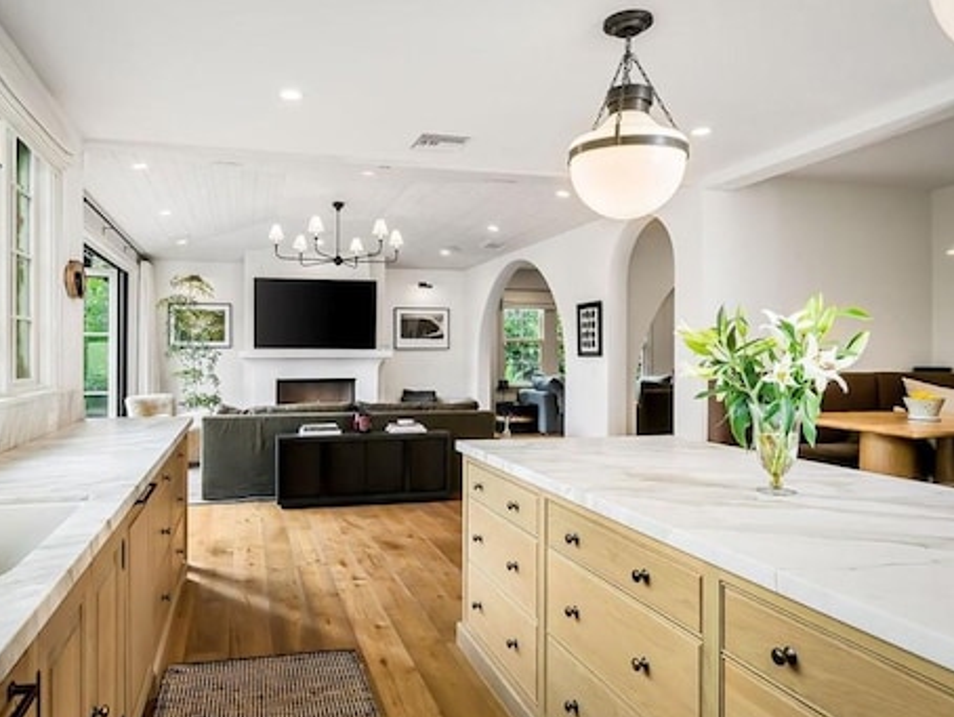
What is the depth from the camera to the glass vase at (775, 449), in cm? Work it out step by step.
Edges: (768, 407), (773, 494)
True span parallel to the image plane ≈ 22.5 cm
Span in pixels = √((773 − 768)² + (494 − 407)²) = 87 px
Focal length ≈ 680 px
Distance = focal length × true span ÷ span in pixels = 680 × 22.5 ÷ 87 = 175.9 cm
